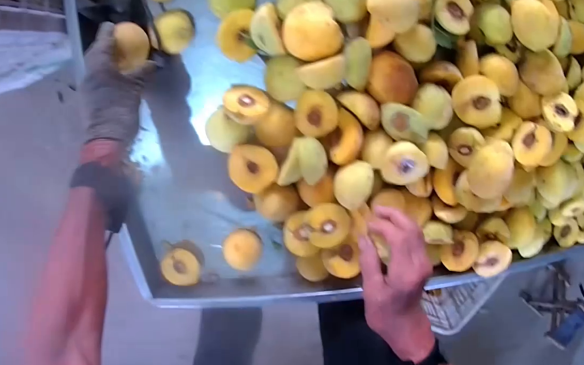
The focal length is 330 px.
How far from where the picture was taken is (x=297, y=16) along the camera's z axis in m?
0.380

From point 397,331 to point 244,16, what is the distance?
434 mm

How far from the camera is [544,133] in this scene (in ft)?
1.245

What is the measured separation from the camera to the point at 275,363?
124.2 centimetres

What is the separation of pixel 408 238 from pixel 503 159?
199 mm

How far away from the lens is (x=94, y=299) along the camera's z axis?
0.261 meters

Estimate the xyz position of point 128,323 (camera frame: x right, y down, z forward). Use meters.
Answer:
(-0.821, 0.723, 1.416)

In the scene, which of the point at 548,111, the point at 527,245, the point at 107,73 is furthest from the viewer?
the point at 527,245

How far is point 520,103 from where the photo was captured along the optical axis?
1.331ft

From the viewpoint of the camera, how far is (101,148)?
12.38 inches

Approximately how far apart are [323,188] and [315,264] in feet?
0.456

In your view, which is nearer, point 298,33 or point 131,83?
point 131,83

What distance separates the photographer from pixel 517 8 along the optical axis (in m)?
0.331

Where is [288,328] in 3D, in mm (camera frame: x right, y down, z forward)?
(-4, 617, 1300)

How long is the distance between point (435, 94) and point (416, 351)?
324 millimetres

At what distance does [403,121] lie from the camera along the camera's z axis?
1.336 ft

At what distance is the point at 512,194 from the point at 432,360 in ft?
1.018

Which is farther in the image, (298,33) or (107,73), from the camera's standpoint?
(298,33)

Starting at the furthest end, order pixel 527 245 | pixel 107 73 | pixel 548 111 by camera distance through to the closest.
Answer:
pixel 527 245 → pixel 548 111 → pixel 107 73

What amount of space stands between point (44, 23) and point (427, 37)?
2.142 feet

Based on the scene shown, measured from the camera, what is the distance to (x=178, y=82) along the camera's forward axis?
47.7 cm

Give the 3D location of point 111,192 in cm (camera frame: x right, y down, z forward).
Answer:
(-20.2, 1.0, 33.0)
